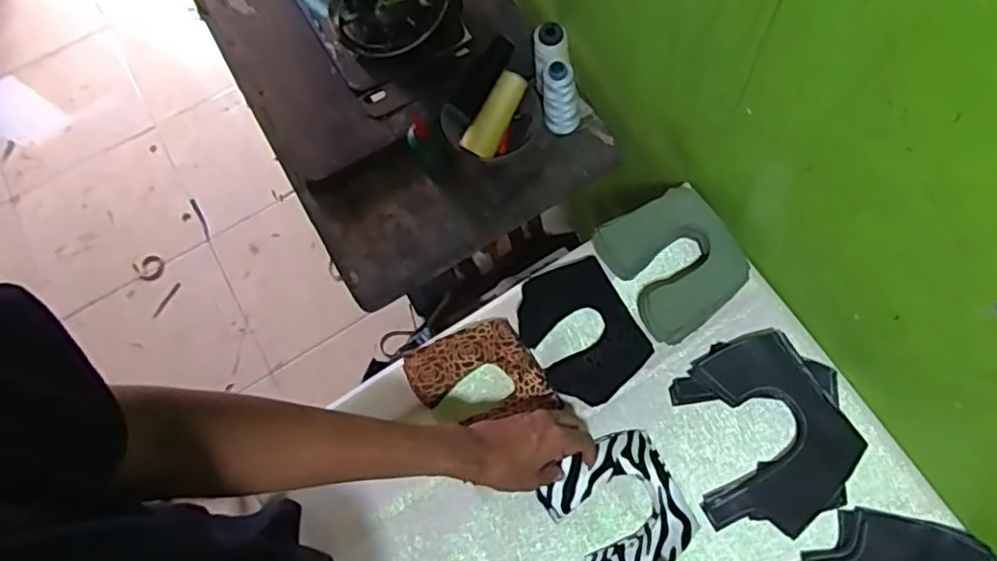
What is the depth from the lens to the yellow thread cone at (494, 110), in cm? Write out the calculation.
Opposite edges: (521, 76), (474, 156)
Actual size across the view ≈ 11.7 cm
Size in pixels = √((521 - 474)² + (156 - 76)²) = 93 px
Focal length ≈ 630 px
Depth = focal length · actual size / size in pixels = 630 · 11.7 / 93 = 79.3 cm
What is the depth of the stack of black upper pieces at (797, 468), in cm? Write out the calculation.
Opposite edges: (716, 345), (800, 535)
Actual size across the view ≈ 22.6 cm
Size in pixels = √((800 - 716)² + (535 - 345)²) = 208 px
Depth = focal length · actual size / size in pixels = 630 · 22.6 / 208 = 68.5 cm
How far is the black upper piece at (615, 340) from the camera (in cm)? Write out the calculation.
Opposite edges: (536, 275), (614, 395)
Actual size across the view ≈ 16.7 cm
Size in pixels = √((614 - 536)² + (395 - 275)²) = 143 px
Depth = focal length · actual size / size in pixels = 630 · 16.7 / 143 = 73.6 cm
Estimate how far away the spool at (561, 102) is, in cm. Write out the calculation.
Opposite edges: (557, 59), (564, 136)
Actual size across the view ≈ 9.7 cm
Size in pixels = √((564 - 557)² + (136 - 59)²) = 77 px
Depth = focal length · actual size / size in pixels = 630 · 9.7 / 77 = 79.4 cm
